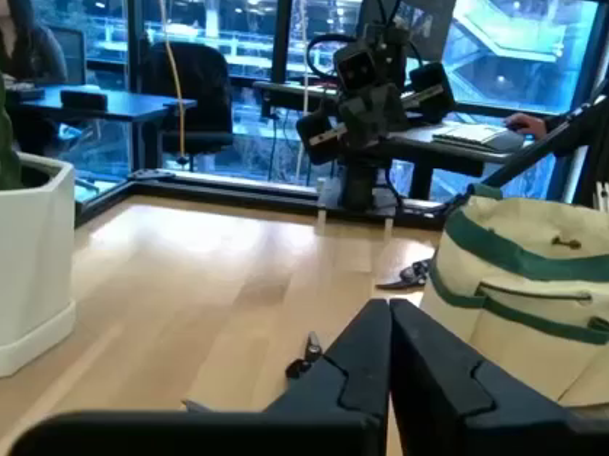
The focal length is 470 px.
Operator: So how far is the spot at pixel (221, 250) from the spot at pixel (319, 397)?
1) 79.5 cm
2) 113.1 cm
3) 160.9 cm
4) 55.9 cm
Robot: 4
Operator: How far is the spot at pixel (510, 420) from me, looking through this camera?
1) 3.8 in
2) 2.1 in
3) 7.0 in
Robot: 2
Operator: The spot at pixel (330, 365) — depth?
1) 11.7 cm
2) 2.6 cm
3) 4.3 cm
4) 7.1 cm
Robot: 4
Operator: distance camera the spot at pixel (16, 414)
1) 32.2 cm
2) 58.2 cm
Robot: 1
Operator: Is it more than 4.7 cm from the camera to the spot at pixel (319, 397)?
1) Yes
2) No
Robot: 1
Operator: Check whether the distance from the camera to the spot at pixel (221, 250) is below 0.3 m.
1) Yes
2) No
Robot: 2
